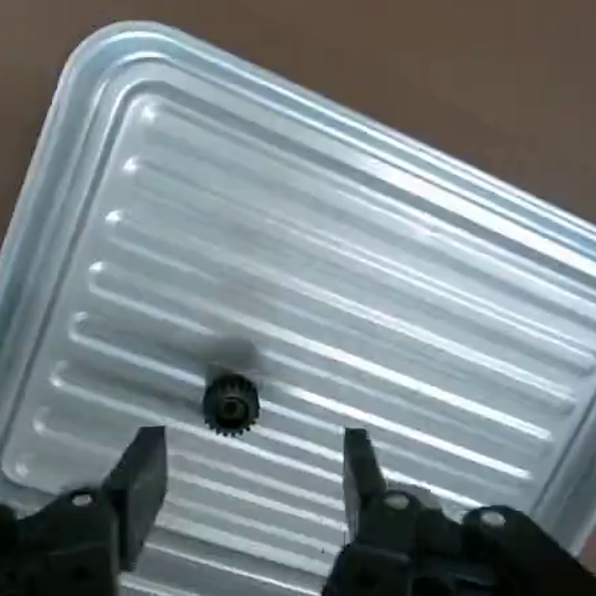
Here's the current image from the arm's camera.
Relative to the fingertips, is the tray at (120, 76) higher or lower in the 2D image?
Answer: higher
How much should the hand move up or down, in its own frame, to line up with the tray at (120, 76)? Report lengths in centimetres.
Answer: up 11.6 cm
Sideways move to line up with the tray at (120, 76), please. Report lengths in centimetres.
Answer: left 4.6 cm
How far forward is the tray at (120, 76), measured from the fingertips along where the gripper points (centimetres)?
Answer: 2.9 cm
